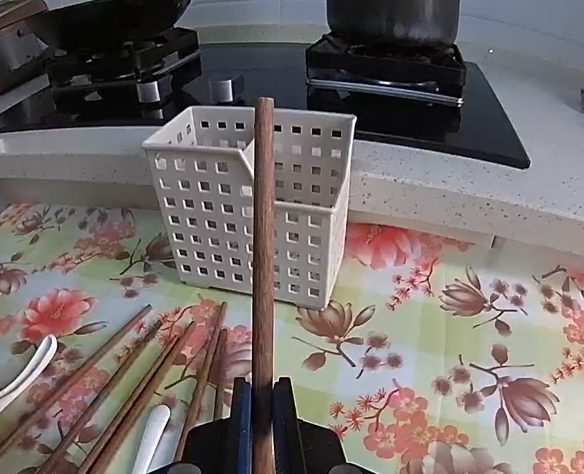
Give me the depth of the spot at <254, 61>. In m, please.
0.677 m
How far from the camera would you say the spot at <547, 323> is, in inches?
13.5 in
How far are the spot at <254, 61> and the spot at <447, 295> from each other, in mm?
504 mm
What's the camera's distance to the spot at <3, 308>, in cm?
36.7 cm
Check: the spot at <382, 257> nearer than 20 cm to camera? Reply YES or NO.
NO
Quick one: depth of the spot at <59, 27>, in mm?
535 mm
